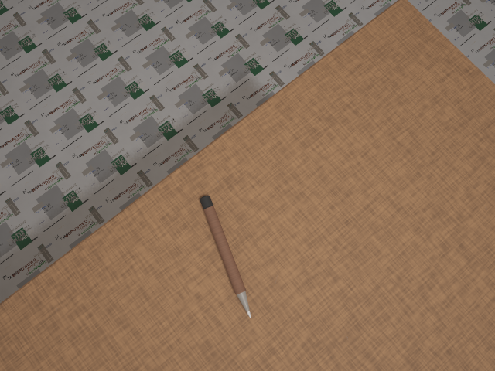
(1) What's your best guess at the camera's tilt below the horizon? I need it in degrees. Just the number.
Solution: 78
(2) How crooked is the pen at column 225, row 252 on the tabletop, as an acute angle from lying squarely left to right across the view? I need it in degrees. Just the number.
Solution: 68
